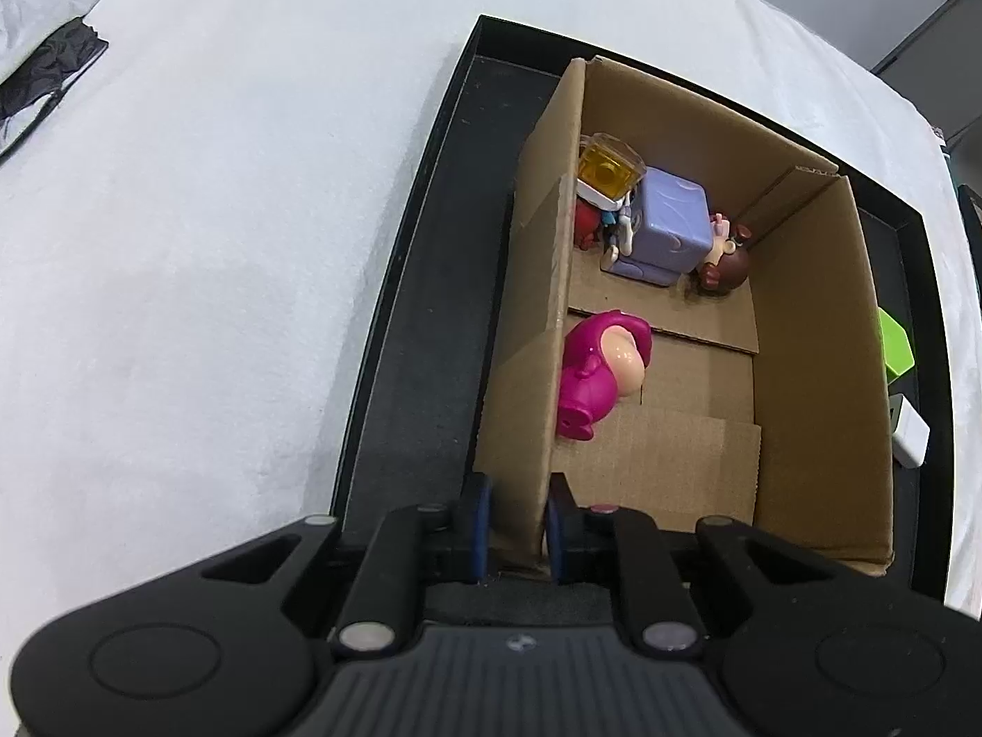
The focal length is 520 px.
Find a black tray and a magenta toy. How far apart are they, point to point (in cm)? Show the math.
Black tray: pixel (426, 360), depth ≈ 24.4 cm
Magenta toy: pixel (607, 351), depth ≈ 22.3 cm
Gap in the image plane ≈ 8.3 cm
Depth gap = 24.4 - 22.3 = 2.1 cm
Distance = √(gap in the image plane² + depth gap²) = √(8.3² + 2.1²) = 8.6 cm
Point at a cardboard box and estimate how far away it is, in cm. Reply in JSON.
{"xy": [758, 417], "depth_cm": 26.7}
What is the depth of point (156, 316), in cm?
21.6
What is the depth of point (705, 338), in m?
0.273
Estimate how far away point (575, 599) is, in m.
0.227
